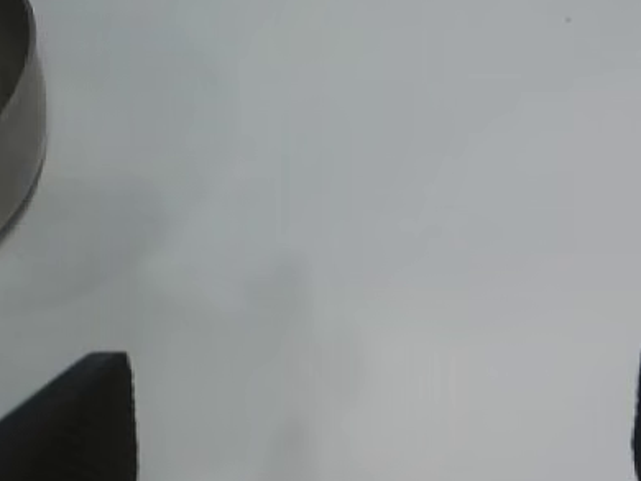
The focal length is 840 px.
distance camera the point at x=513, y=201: Around 0.425 meters.
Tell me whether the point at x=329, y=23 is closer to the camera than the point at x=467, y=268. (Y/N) N
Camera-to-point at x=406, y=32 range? 0.513 meters, roughly.
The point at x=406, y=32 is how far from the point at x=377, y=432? Approximately 0.263 meters.
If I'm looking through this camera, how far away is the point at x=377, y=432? Estimated at 0.356 meters.
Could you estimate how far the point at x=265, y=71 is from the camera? About 0.500 meters.
